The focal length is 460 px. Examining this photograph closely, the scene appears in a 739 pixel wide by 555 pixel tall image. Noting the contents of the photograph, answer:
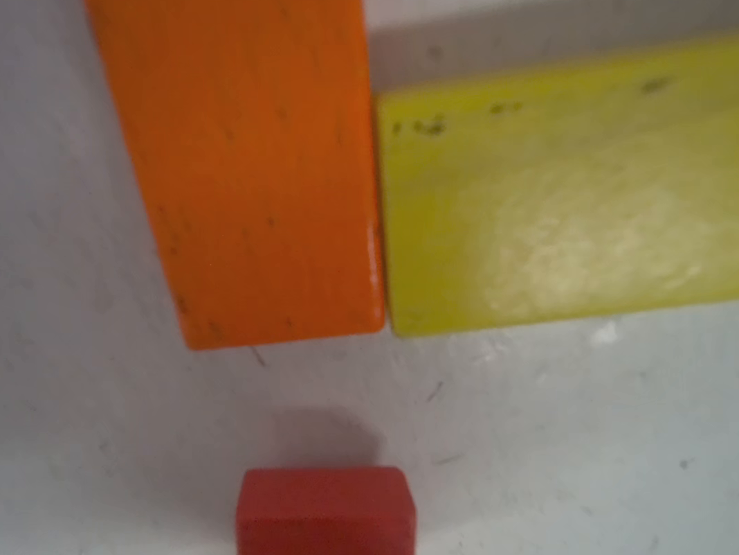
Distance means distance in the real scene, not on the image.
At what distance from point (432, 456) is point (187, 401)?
0.049 metres

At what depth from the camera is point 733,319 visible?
0.084 metres

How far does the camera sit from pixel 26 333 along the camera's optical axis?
0.242 ft

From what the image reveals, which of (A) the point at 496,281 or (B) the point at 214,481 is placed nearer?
(A) the point at 496,281

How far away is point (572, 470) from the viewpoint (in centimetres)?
9.5

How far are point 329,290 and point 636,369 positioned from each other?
0.186 ft

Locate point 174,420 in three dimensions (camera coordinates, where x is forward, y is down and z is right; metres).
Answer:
(0.084, 0.026, -0.038)

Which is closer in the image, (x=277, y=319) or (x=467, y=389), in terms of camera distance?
(x=277, y=319)

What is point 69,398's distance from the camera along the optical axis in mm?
80

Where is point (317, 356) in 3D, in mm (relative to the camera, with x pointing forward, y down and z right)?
(81, 13, -9)

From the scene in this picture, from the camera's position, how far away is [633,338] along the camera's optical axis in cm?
8.4

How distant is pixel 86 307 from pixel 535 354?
0.077 meters

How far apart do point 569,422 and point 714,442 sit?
27 mm

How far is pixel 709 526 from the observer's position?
4.07 inches

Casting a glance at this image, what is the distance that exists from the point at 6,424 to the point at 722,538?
0.149 meters

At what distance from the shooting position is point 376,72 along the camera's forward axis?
0.212 feet

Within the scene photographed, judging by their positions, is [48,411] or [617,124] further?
[48,411]

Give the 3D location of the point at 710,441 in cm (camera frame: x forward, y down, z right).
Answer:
(9.4, 2.9, 6.1)

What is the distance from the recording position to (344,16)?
2.01 inches

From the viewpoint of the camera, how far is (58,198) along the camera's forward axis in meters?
0.066

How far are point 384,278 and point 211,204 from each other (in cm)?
2.4
